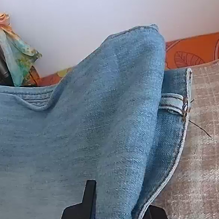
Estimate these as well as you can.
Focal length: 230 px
**Question:** Given 30 cm, is the pants at pixel column 52, row 144 nearer the camera than that? True or false?
**Answer:** True.

**Question:** For this image, determine the depth of the spot at pixel column 44, row 59.
**Answer:** The spot at pixel column 44, row 59 lies at roughly 42.9 cm from the camera.

**Question:** which is deeper the spot at pixel column 37, row 44 or the spot at pixel column 205, row 88
**Answer:** Given the spot at pixel column 37, row 44 and the spot at pixel column 205, row 88, the farther one from the lens is the spot at pixel column 37, row 44.

**Question:** Is the spot at pixel column 137, row 22 at a shallower depth than the spot at pixel column 195, row 173? True or false?
**Answer:** False.

**Question:** Distance of the spot at pixel column 211, row 113 from the lens?
**Answer:** The spot at pixel column 211, row 113 has a depth from the camera of 23.1 cm.

